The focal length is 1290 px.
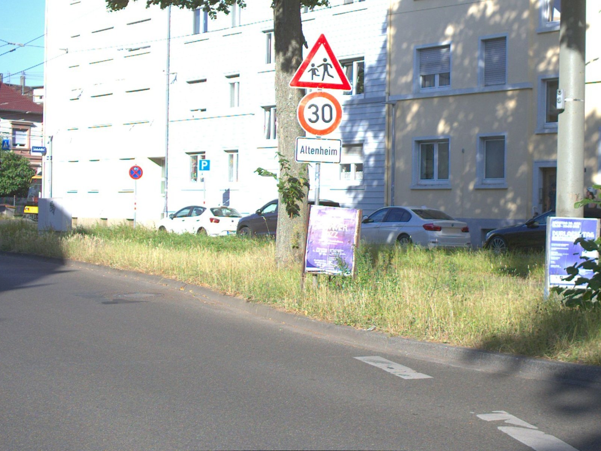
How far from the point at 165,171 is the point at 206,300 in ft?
127

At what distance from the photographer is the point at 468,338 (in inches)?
467

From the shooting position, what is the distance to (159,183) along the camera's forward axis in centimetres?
5612

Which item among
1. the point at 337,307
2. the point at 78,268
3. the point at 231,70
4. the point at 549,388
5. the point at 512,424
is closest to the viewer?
the point at 512,424

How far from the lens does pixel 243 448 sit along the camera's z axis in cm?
767

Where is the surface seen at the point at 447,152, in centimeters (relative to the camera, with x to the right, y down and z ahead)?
(468, -231, 4085)

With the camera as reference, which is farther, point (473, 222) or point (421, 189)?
point (421, 189)

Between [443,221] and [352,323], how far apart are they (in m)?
21.0

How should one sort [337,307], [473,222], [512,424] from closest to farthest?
[512,424], [337,307], [473,222]

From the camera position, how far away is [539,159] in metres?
37.4

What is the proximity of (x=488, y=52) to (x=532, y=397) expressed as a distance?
3056 centimetres

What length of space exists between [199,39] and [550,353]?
43.7 m

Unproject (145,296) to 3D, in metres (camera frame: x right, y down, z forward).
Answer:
(-2.24, 1.02, 18.58)

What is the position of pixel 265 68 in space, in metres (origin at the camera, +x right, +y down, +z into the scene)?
(-1.36, -5.97, 49.19)

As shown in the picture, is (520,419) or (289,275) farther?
(289,275)

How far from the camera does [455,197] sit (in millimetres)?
40267

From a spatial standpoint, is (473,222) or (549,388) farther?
(473,222)

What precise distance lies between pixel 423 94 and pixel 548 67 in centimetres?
536

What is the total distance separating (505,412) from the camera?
28.8 ft

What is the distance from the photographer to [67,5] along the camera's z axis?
63.9 metres

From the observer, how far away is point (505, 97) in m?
38.5

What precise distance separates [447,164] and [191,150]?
15.8 metres

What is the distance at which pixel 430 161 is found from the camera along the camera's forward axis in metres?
41.5
